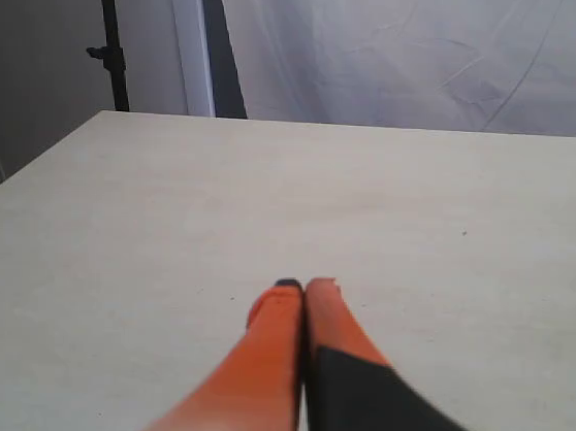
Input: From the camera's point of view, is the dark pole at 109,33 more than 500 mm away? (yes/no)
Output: Yes.
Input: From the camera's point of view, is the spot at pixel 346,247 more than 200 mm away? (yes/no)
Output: Yes.
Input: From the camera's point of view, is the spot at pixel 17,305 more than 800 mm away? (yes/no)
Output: No.
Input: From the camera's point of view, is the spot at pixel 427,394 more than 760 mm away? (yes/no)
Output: No.
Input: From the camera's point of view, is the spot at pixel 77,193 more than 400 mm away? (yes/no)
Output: Yes.
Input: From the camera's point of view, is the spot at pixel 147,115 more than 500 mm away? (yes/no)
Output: Yes.
